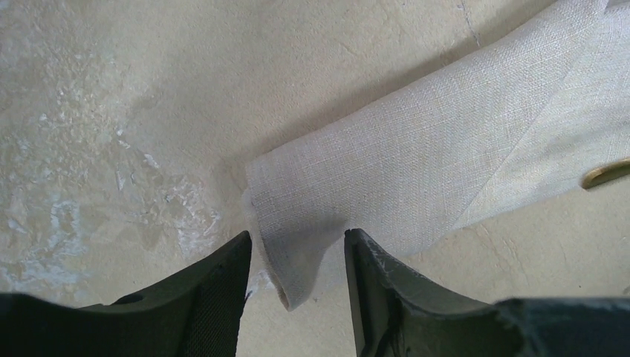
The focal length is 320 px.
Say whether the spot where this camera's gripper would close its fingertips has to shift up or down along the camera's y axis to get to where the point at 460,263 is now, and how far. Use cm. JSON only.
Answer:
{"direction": "down", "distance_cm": 3.0}

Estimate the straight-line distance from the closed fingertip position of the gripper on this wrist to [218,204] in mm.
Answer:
54

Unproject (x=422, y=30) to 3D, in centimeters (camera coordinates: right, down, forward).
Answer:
(5.4, -7.9, 16.7)

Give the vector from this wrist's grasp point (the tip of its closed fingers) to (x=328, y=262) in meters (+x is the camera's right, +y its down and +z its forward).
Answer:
(0.012, 0.017, 0.015)

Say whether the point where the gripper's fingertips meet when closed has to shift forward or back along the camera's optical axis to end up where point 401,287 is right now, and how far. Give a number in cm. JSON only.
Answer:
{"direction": "back", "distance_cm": 6.4}

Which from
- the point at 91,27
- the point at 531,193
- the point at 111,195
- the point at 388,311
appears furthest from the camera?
the point at 531,193

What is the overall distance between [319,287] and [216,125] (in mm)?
99

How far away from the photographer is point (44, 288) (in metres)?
0.17

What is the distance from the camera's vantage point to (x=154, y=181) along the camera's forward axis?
0.16 m

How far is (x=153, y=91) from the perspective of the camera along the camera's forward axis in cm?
15.1

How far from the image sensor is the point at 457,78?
0.15m

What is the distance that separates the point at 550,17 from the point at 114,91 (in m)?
0.21

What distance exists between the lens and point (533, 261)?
8.87 inches

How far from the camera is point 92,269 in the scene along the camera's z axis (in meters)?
0.17

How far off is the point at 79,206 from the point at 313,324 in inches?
5.85

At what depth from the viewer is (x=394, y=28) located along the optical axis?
0.16 m

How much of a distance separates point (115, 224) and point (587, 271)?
32.0cm

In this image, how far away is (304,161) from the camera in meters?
0.14

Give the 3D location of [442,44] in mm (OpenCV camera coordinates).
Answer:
(66, -74, 171)

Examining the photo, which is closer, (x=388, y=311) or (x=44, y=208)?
(x=388, y=311)

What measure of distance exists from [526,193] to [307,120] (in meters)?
0.14

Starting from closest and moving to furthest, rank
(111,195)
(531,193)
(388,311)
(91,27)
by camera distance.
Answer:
(388,311) → (91,27) → (111,195) → (531,193)

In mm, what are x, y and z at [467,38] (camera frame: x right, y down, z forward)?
(81, -78, 172)

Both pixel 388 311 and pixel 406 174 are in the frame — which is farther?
pixel 406 174

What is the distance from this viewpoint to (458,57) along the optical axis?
0.572 feet

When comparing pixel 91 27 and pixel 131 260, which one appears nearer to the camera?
pixel 91 27

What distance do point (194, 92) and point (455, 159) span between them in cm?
13.3
